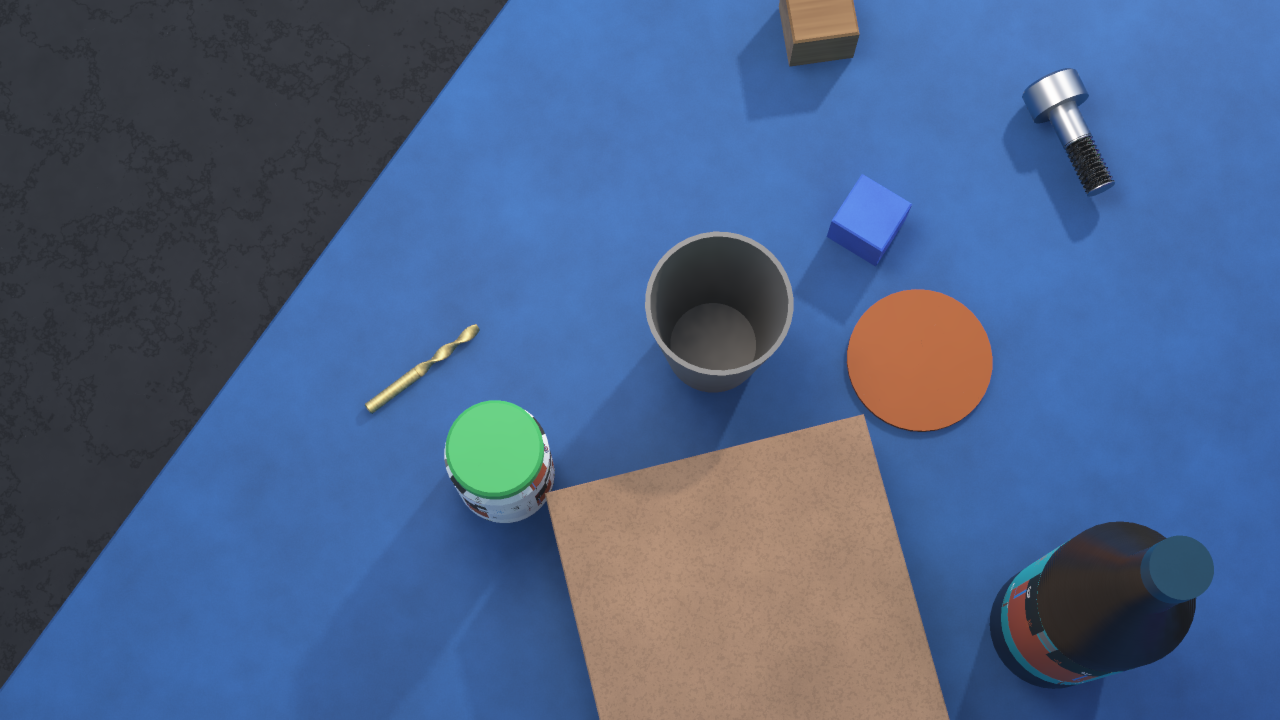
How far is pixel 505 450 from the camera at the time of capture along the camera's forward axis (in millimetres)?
1137

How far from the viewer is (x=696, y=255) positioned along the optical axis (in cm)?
117.4

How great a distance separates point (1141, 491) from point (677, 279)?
1.048ft

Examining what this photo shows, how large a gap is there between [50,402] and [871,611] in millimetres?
1292

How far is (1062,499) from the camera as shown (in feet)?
4.031

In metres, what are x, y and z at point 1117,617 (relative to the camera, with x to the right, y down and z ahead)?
(0.238, 0.129, 0.987)

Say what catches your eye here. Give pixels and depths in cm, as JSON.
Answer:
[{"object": "block", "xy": [868, 220], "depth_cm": 123.1}, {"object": "bottle", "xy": [1099, 605], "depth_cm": 99.4}]

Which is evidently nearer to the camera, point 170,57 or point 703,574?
point 703,574

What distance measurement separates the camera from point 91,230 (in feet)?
7.275

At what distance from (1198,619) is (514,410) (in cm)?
44.0

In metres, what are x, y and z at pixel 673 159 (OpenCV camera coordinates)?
(0.022, -0.130, 1.278)

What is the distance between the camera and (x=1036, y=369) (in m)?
1.247

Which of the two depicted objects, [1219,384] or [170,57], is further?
[170,57]

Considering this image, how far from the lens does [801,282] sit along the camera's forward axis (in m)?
1.260

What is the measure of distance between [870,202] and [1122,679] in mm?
330

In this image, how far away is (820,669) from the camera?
1.143 m

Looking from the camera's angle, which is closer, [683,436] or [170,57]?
[683,436]

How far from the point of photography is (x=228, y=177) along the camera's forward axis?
223.1cm
